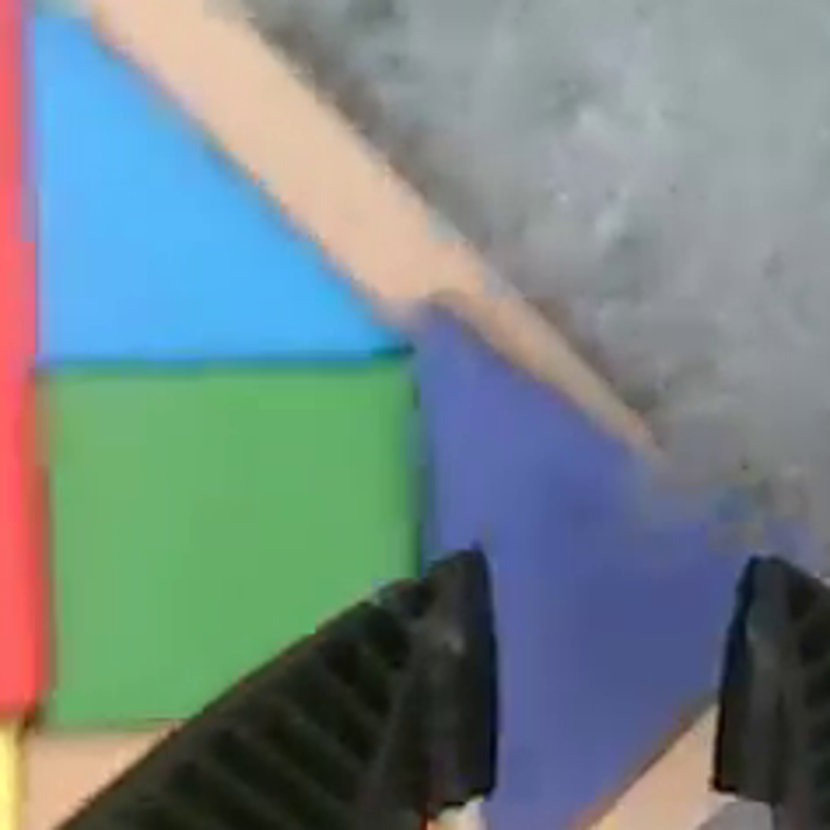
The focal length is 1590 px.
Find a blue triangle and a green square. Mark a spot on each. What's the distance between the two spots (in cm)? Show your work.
Blue triangle: at (169, 264), depth: about 15.1 cm
Green square: at (232, 502), depth: about 15.7 cm
Difference in the image plane: about 2.4 cm
Depth difference = 15.7 - 15.1 = 0.6 cm
Straight-line distance = sqrt(difference in the image plane^2 + depth difference^2) = sqrt(2.4^2 + 0.6^2) = 2.5 cm
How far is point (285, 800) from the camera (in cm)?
10.0
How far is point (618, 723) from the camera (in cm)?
17.9
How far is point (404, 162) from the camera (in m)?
0.163
